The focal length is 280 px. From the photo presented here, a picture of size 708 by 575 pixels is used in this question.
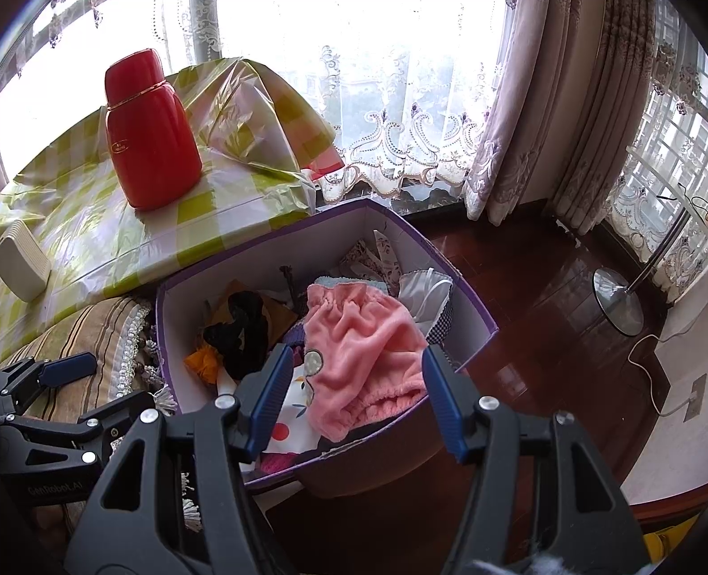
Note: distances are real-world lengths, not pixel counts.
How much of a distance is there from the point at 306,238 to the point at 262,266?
0.227ft

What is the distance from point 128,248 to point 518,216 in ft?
5.430

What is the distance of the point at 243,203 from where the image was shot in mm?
307

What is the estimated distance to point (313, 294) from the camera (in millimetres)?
278

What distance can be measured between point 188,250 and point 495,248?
4.070 feet

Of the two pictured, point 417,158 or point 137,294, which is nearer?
point 137,294

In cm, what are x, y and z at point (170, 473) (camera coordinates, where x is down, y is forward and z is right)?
(5.4, 5.2, -5.3)

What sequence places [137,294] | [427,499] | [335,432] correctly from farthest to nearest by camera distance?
[427,499] > [137,294] > [335,432]

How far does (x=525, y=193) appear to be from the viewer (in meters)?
1.181

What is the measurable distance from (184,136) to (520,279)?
1.261m

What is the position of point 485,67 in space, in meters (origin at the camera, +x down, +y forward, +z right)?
(-0.826, 0.704, 0.498)

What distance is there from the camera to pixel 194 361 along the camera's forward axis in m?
0.264

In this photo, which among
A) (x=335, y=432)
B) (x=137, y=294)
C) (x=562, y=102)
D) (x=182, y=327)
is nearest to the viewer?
(x=335, y=432)

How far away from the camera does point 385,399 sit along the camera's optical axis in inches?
9.36

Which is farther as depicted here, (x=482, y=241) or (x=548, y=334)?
(x=482, y=241)

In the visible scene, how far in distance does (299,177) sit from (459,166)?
1.006 metres

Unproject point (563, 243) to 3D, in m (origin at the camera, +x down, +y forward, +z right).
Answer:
(-0.243, 1.245, 1.212)

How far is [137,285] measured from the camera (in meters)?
0.244

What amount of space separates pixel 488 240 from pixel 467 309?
1.075 metres

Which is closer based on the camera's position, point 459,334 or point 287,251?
point 459,334

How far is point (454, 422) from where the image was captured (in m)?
0.073

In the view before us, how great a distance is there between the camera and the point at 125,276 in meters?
0.238

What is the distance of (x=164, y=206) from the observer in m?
0.314
